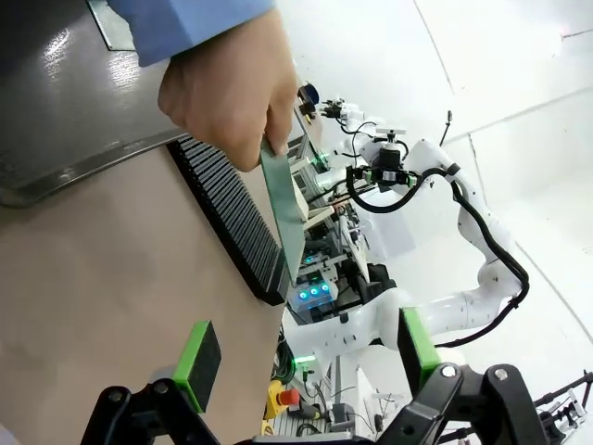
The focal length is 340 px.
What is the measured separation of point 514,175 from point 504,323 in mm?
2435

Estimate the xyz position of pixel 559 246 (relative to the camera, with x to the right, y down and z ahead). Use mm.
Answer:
(3142, 222, 3140)

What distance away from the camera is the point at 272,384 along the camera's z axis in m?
0.724

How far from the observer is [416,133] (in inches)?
160.53

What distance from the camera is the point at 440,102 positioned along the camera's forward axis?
3.824 metres

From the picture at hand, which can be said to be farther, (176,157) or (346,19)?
(346,19)

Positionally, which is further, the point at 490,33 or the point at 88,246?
the point at 490,33

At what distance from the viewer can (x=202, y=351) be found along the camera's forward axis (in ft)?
0.416

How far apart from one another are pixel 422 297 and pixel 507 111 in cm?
276.0

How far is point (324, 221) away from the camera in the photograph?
259.7 cm

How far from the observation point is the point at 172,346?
1.215 feet

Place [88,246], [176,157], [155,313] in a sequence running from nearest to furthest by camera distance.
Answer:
1. [88,246]
2. [155,313]
3. [176,157]

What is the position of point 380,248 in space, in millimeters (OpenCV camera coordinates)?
(656, 166, 2558)

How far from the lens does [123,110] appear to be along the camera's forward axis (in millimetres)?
418

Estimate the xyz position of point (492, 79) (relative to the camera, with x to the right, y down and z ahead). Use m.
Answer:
(2.555, -1.929, 3.554)

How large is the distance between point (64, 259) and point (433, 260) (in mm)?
4513

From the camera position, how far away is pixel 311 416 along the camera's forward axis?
2.955 feet

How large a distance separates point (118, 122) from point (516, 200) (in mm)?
5289

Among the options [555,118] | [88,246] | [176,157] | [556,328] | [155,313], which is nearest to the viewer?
[88,246]

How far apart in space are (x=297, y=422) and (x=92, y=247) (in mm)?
801

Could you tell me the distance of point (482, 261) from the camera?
373.6cm

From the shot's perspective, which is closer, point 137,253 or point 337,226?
point 137,253

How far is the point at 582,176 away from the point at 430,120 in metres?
2.758
